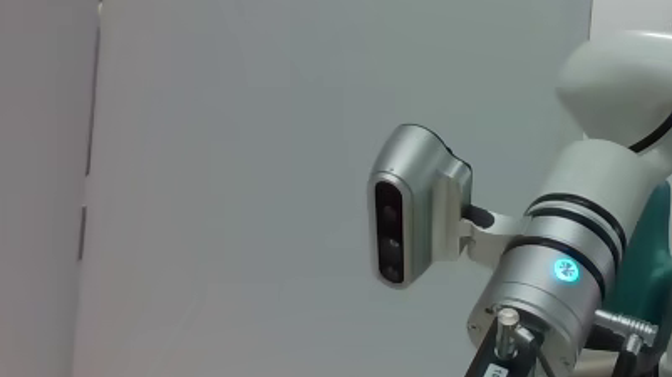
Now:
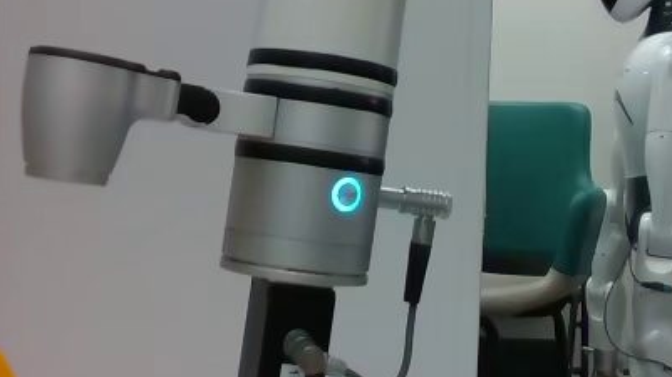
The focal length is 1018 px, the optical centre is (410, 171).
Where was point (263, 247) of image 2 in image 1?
moved
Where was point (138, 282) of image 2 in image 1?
[220, 346]
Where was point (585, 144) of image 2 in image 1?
[665, 220]
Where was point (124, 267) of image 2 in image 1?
[208, 330]
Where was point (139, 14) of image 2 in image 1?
[236, 81]
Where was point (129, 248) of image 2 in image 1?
[214, 312]
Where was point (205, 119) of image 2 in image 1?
moved
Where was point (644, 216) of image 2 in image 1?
out of view
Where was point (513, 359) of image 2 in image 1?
out of view
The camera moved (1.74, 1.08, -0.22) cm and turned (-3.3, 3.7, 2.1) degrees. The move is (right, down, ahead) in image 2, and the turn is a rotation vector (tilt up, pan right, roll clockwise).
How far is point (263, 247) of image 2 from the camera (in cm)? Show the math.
Match in image 1: it moved, so can't triangulate
Depth: about 43.5 cm
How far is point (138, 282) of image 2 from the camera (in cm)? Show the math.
Match in image 1: (220, 346)
Lens distortion: small
Without the rotation = (220, 346) rotated by (3.3, -3.7, -2.1) degrees = (159, 296)
Parallax in x = 159 - 138 = 21 px
Pixels from centre = 159 - 410 = -251 px
Depth = (focal length * move right - pixels from centre * move ahead) / parallax = (1018 * 1.74 - (-251) * (-0.22)) / 21 = (1771.32 - 55.22) / 21 = 1716.1 / 21 = 81.7 cm
